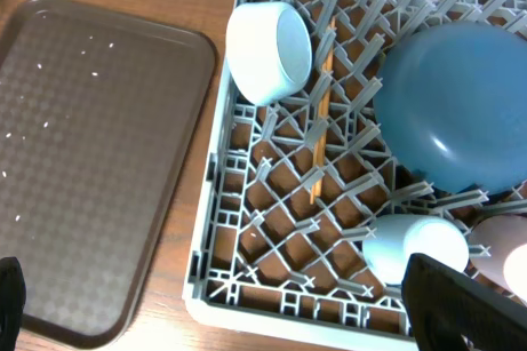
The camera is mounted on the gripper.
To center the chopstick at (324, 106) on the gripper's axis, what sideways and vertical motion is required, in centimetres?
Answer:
Right 13.0 cm, then down 6.7 cm.
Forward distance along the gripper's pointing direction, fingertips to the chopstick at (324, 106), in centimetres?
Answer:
36.2 cm.
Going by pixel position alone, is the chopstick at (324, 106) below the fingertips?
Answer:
No.
